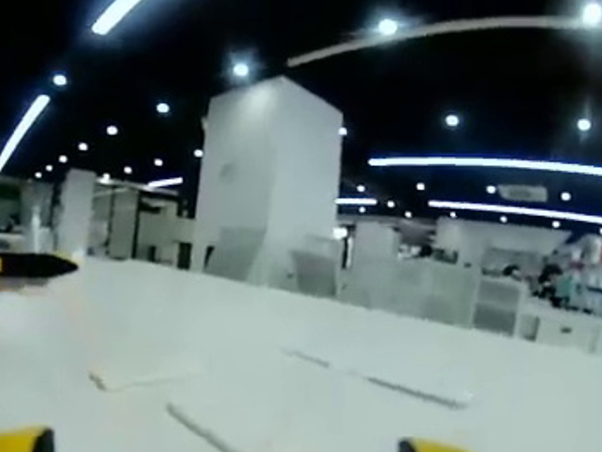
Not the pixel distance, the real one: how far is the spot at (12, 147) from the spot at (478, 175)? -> 23.1 ft.
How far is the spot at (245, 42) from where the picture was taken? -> 9.4 ft.
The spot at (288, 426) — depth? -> 0.8 ft.
